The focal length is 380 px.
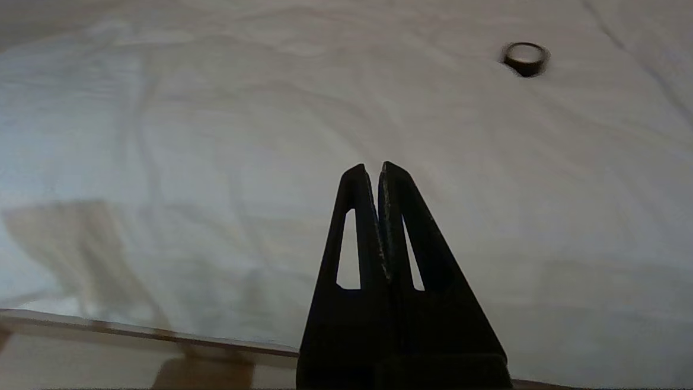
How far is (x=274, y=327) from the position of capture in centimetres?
43.5

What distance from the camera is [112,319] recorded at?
473 mm

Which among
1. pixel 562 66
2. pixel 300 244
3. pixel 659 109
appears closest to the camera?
pixel 300 244

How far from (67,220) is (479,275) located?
40.0 cm

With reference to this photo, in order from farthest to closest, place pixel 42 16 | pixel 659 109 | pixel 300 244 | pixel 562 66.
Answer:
pixel 42 16 → pixel 562 66 → pixel 659 109 → pixel 300 244

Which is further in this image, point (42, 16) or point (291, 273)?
point (42, 16)

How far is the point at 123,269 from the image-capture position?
1.339 feet

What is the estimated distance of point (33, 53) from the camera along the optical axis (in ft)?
1.685

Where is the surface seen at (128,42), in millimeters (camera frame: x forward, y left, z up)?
(550, 314, 220)

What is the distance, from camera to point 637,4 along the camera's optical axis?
51.9 cm

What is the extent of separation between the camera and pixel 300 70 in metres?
0.489

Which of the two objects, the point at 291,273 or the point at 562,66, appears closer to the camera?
the point at 291,273

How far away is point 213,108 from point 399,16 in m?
0.349

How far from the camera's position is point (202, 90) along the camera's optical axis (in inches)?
17.62

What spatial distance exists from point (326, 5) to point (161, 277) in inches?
19.08

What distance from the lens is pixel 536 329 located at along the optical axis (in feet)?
1.088

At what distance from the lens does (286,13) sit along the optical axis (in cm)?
61.0

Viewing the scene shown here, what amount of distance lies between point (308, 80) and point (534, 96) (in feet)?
0.868

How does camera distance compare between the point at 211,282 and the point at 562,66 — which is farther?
the point at 562,66

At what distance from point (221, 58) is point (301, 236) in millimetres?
296

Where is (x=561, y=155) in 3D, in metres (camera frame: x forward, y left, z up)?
(0.360, -0.204, 0.037)

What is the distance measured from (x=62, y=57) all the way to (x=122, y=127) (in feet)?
0.679

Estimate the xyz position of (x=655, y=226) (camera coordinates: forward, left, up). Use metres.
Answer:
(0.314, -0.256, -0.026)
